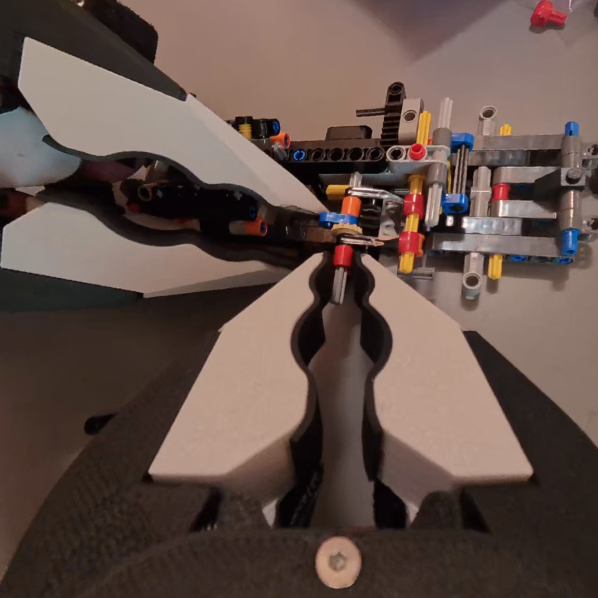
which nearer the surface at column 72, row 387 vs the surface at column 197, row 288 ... The surface at column 197, row 288.
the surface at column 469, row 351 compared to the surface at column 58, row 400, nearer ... The surface at column 469, row 351.
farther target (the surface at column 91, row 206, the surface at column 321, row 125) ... The surface at column 321, row 125.
